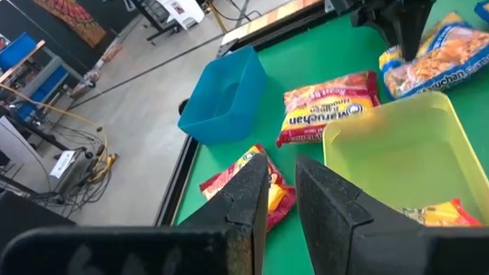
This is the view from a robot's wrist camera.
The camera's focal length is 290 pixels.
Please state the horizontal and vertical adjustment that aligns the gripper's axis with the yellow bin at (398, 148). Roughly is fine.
right 15 centimetres, then down 10 centimetres
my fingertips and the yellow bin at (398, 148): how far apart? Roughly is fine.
28 centimetres
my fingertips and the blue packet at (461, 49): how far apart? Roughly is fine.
34 centimetres
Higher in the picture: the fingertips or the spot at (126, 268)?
the fingertips
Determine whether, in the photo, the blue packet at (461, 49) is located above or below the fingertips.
above
